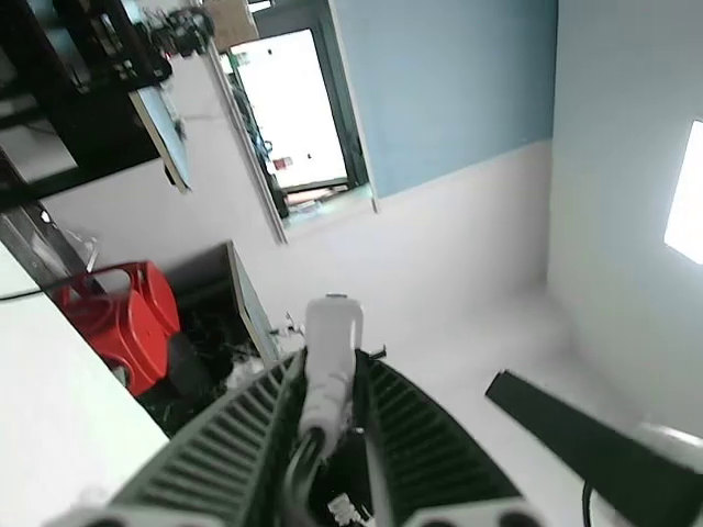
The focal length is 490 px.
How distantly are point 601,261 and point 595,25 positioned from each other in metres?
1.067

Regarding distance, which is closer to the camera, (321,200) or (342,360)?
(342,360)

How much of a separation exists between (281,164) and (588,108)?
4.381 ft

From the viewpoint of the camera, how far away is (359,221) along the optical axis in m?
2.403

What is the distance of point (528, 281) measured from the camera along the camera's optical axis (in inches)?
115.53

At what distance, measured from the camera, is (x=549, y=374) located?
9.020 feet

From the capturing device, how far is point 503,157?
2.383m

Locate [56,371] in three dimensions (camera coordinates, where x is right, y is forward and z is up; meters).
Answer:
(-0.254, 0.427, -0.092)

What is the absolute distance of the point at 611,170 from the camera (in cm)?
211.4

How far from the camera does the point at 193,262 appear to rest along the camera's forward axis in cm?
233.7

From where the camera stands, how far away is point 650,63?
1737mm

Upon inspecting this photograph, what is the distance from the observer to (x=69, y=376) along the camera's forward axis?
0.446 m

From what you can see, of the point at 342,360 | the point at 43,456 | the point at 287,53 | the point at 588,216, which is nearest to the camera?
the point at 342,360

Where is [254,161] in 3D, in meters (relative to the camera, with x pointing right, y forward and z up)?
(-0.416, 2.114, 0.439)

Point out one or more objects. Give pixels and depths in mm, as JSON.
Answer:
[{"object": "plug", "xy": [333, 324], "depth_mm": 126}]

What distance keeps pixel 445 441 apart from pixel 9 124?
4.479 feet

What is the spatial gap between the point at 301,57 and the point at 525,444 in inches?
82.66

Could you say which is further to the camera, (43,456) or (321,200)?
(321,200)
